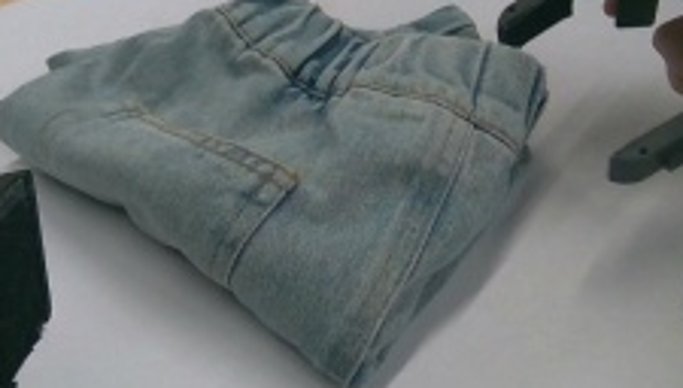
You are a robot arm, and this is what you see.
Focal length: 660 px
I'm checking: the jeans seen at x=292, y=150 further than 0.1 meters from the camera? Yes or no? yes
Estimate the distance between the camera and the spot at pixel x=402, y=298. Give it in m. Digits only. 0.232
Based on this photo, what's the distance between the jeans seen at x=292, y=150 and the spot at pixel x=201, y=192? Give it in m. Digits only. 0.042
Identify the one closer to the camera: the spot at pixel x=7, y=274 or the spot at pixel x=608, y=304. spot at pixel x=7, y=274
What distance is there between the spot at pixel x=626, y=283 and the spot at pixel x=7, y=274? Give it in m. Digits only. 0.266
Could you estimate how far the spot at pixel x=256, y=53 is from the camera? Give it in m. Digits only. 0.293
